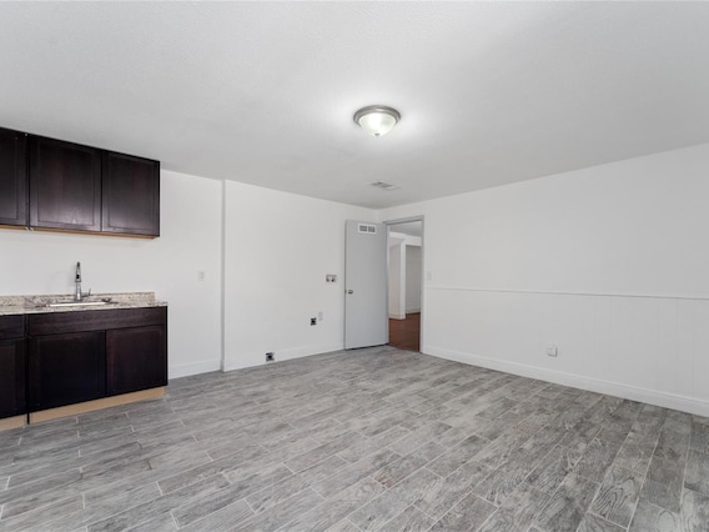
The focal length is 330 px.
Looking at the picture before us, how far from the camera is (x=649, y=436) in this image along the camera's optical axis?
2544 mm

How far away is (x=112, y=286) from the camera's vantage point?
12.0 ft

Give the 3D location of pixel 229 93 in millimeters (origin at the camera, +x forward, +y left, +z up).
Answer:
(2240, 846, 1173)

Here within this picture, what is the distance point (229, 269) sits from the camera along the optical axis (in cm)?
444

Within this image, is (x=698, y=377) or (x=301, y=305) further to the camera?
(x=301, y=305)

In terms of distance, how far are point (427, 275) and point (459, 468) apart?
11.3 feet

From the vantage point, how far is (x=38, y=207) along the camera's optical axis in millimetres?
3029

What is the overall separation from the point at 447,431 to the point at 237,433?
170cm

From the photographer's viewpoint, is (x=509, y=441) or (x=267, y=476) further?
(x=509, y=441)

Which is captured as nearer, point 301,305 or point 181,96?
point 181,96

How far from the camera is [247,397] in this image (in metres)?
3.43

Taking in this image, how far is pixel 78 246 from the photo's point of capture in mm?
3491

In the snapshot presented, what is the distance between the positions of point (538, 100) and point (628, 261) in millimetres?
2269

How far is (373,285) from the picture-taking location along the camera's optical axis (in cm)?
592

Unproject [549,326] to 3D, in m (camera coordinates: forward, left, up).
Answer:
(3.94, -2.41, -0.74)

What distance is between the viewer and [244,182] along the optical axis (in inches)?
178

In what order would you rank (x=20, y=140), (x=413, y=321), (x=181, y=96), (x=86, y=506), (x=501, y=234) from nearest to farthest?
(x=86, y=506), (x=181, y=96), (x=20, y=140), (x=501, y=234), (x=413, y=321)

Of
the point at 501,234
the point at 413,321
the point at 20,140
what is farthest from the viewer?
the point at 413,321

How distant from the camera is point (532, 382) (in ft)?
12.7

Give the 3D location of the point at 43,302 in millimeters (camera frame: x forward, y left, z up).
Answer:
(3266, 3023, -358)

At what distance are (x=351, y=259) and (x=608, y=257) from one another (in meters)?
3.57

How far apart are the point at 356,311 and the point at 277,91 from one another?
4.04 metres

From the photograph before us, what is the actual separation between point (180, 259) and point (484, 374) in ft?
13.6
